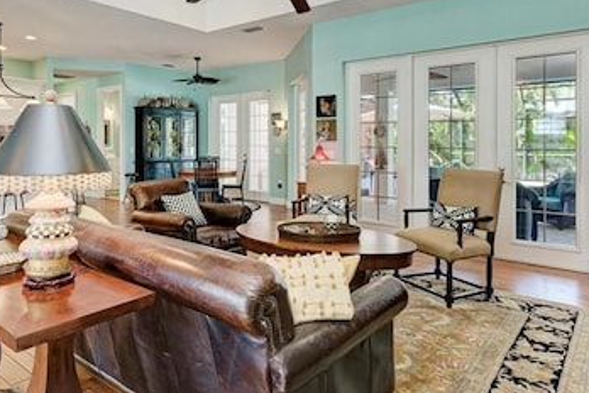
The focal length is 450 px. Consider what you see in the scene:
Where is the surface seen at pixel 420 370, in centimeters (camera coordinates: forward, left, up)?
(280, -69, -96)

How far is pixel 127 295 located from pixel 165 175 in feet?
25.8

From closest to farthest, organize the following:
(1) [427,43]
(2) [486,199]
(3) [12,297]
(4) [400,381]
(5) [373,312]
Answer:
(3) [12,297]
(5) [373,312]
(4) [400,381]
(2) [486,199]
(1) [427,43]

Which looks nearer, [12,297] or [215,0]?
[12,297]

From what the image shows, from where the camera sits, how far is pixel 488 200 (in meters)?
4.13

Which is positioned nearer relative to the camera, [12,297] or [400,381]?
[12,297]

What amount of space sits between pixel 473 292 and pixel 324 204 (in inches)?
60.1

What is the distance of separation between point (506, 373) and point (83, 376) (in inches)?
93.6

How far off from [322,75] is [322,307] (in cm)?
461

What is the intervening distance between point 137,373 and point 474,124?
431 cm

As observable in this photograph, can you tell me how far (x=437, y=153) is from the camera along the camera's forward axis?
212 inches

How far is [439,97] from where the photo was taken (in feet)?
17.3

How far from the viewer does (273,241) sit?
3364 mm

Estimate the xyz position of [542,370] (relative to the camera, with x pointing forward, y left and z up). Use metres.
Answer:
(2.85, -1.37, -0.95)

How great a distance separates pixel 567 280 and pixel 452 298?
1.50 metres

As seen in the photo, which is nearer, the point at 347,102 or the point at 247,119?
the point at 347,102

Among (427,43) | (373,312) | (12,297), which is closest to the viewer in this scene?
(12,297)

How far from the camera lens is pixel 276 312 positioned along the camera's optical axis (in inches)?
61.3

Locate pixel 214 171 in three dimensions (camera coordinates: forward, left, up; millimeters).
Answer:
(8559, 1593, 512)

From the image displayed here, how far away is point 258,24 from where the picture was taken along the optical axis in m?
5.73

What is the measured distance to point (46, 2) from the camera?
14.5 feet

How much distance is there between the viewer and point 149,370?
209cm

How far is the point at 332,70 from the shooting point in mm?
5845
